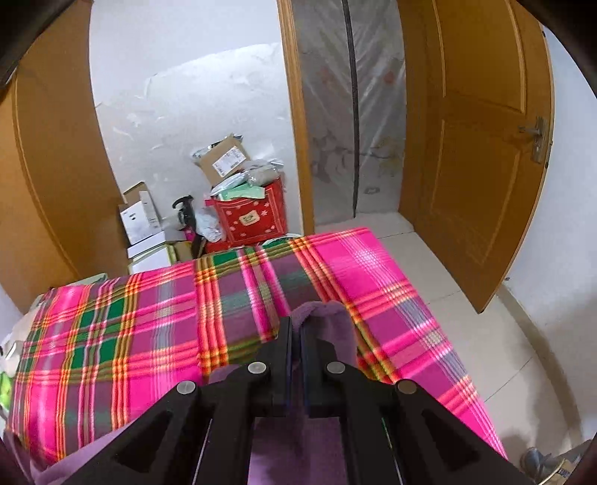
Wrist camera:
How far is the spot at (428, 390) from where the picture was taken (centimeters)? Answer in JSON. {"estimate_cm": 15.7}
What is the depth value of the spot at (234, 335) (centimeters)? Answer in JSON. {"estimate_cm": 22.9}
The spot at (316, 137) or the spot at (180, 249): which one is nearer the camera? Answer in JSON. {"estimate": "spot at (180, 249)"}
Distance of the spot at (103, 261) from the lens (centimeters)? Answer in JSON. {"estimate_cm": 73.0}
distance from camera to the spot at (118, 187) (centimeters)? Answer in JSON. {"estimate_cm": 89.1}
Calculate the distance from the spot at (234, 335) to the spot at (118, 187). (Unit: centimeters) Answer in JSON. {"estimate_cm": 119.4}
